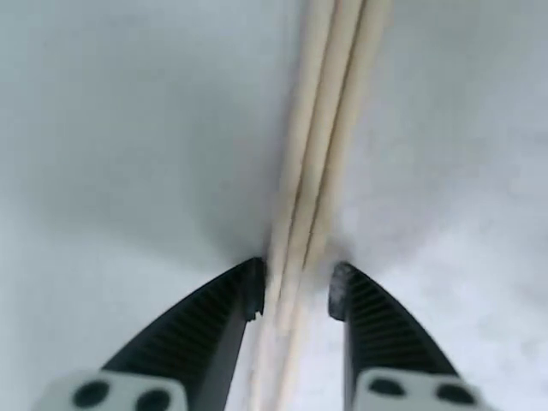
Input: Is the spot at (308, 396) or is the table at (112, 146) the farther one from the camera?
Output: The spot at (308, 396) lies farther out.
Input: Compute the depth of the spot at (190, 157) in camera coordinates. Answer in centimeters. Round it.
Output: 14 centimeters.
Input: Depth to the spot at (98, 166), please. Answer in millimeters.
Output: I'd estimate 136 millimeters.
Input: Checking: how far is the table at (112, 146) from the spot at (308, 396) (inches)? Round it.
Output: Estimated: 5 inches.
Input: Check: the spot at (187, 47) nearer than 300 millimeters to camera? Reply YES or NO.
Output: YES
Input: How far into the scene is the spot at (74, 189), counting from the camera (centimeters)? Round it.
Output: Depth: 14 centimeters.
